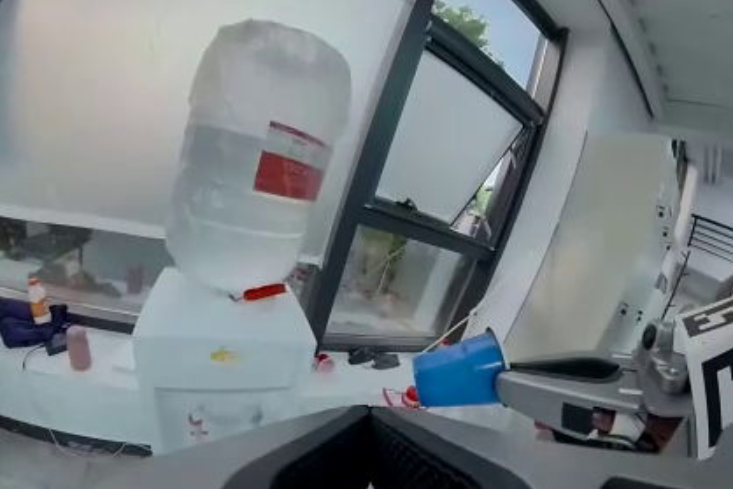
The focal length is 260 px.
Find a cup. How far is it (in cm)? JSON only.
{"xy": [456, 374], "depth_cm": 20.3}
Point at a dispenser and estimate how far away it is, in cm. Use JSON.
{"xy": [227, 354], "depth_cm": 37.1}
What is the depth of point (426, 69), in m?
0.965
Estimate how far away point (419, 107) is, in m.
1.037
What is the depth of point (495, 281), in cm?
144.6
